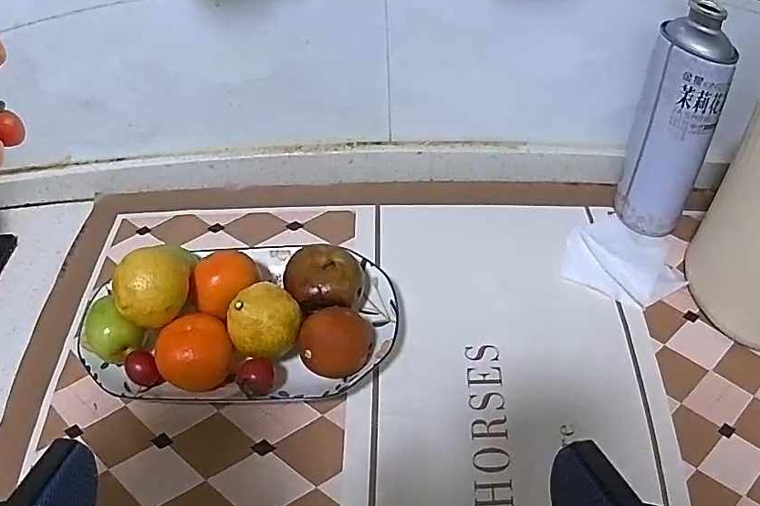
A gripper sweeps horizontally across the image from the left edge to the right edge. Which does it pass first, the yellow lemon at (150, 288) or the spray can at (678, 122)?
The yellow lemon
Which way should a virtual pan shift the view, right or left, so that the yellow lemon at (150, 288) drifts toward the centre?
Left
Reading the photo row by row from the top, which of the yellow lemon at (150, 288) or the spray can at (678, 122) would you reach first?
The spray can
